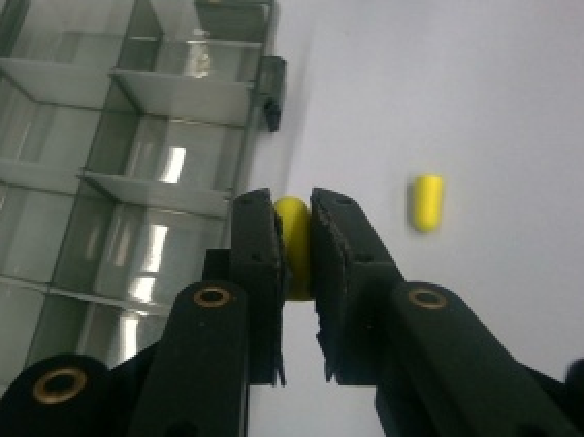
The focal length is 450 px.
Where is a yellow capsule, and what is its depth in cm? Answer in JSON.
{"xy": [430, 182], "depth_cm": 20.1}
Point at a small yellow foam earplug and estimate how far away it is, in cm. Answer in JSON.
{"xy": [298, 246], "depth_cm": 9.2}
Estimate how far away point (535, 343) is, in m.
0.19
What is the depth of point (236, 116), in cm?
21.7
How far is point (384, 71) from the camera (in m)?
0.23
